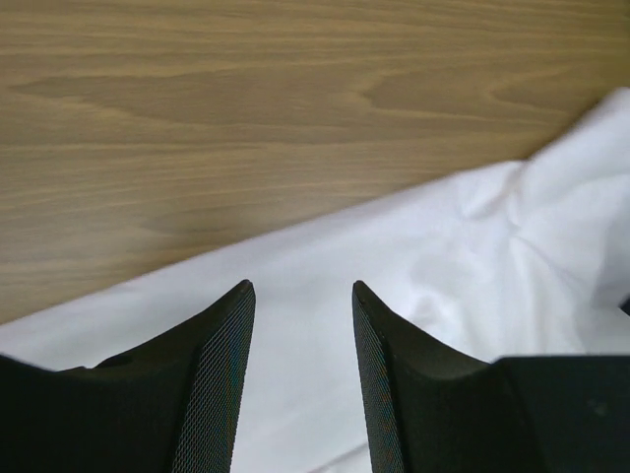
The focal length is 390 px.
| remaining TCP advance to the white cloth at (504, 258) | 89 mm |
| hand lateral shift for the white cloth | 143 mm right |
